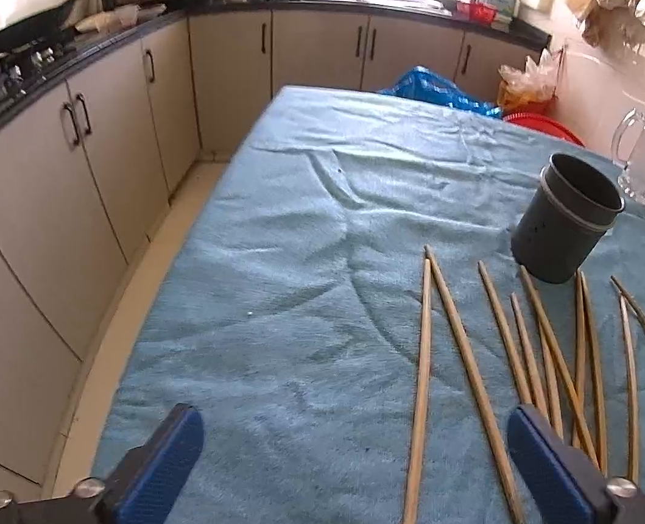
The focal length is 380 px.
### Depth of the surface at (x=172, y=376) from the viewer (mm)? Leave out the unit.
224

### Depth of the surface at (x=392, y=318) from the viewer (mm)? Leave out the unit.
269

### Depth of the surface at (x=157, y=113) from the viewer (mm)? Leave out the unit.
1211

### Depth of the surface at (x=237, y=25) from the viewer (mm)? Leave out the unit.
1244

